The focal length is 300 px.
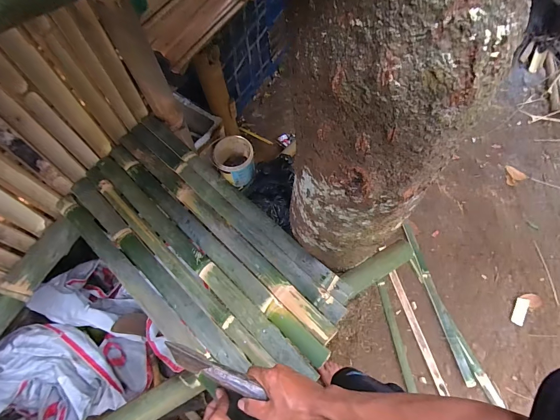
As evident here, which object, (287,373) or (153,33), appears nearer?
(287,373)

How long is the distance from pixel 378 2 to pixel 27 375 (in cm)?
144.4

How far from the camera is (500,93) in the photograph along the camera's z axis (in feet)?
5.860

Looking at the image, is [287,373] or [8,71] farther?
[8,71]

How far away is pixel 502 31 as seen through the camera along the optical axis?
0.225 m

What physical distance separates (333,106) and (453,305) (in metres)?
1.304

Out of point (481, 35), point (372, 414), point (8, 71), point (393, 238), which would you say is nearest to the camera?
point (481, 35)

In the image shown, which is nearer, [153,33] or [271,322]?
[271,322]

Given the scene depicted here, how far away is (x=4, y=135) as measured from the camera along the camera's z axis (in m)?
0.583

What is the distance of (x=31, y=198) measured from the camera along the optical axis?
68.5cm

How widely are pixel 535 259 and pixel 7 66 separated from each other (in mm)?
1893

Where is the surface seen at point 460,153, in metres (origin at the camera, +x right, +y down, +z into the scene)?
(0.968, -0.303, 1.630)

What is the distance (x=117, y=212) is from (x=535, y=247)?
171.4 centimetres

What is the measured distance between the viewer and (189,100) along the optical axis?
141.9cm

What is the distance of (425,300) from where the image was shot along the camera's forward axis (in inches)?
51.16

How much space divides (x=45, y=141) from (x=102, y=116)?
0.493 feet

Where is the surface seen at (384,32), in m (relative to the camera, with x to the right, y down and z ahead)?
(0.081, -0.139, 0.238)

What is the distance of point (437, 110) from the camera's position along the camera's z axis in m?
0.263

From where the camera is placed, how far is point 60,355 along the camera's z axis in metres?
1.044

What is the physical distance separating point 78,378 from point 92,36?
105.1 centimetres

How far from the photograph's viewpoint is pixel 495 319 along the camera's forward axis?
1.267 m

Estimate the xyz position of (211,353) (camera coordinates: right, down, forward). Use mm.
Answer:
(-130, 273, 577)

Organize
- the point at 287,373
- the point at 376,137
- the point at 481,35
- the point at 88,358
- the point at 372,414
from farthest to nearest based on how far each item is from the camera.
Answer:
the point at 88,358 → the point at 287,373 → the point at 372,414 → the point at 376,137 → the point at 481,35
